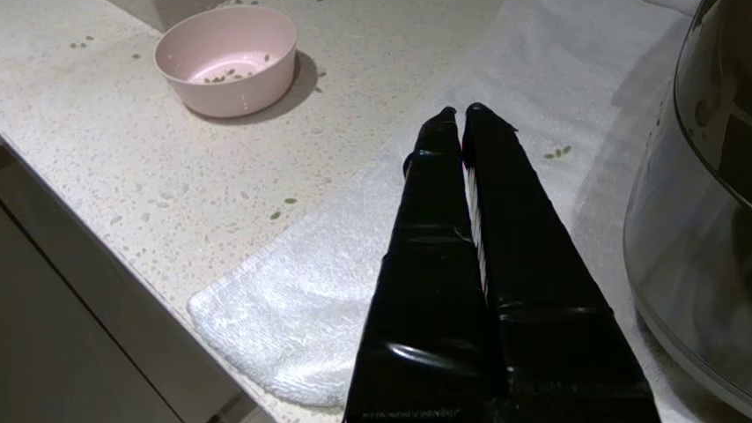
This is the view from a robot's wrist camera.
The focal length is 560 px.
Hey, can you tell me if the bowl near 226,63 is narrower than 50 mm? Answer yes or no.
no

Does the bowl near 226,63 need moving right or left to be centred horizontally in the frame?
right

